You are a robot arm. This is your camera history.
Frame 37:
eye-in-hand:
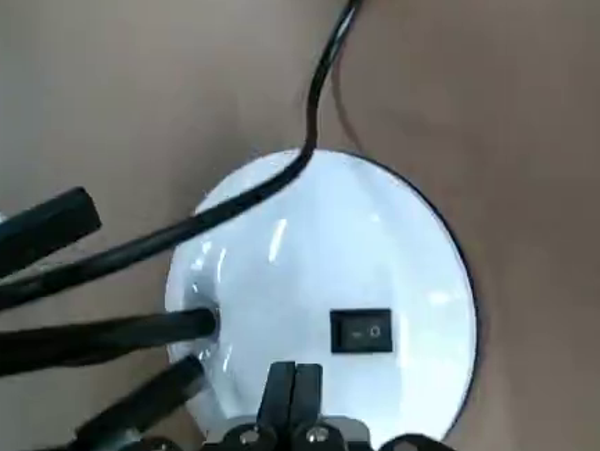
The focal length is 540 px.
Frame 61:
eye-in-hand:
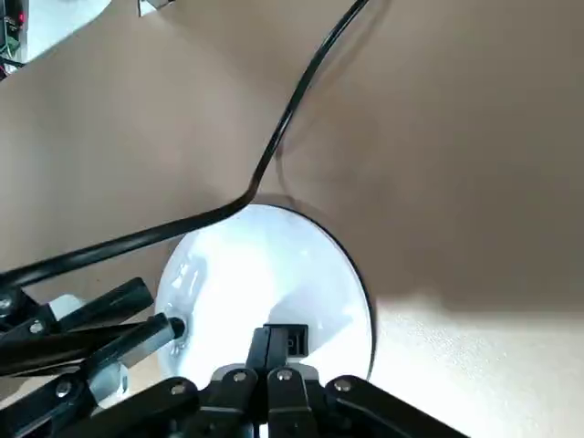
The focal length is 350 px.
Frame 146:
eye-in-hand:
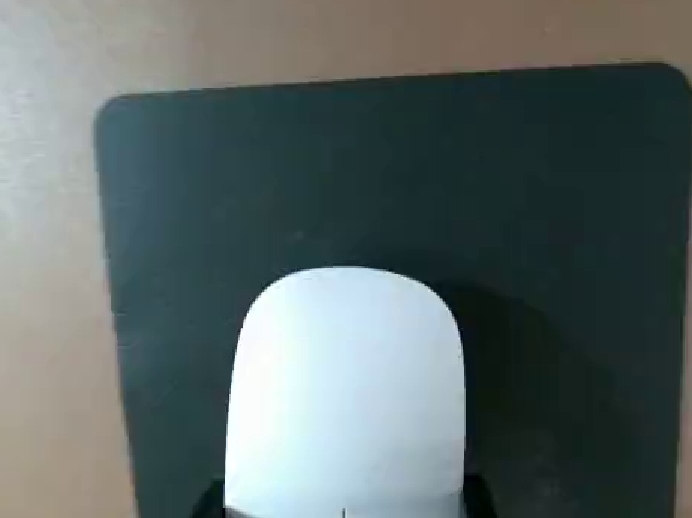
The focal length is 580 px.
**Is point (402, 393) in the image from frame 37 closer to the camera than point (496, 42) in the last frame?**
no

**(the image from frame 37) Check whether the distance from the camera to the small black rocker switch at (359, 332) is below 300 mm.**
yes

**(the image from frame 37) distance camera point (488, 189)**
around 192 mm

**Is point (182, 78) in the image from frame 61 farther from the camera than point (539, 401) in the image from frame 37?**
yes

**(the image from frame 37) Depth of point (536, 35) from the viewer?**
around 185 mm

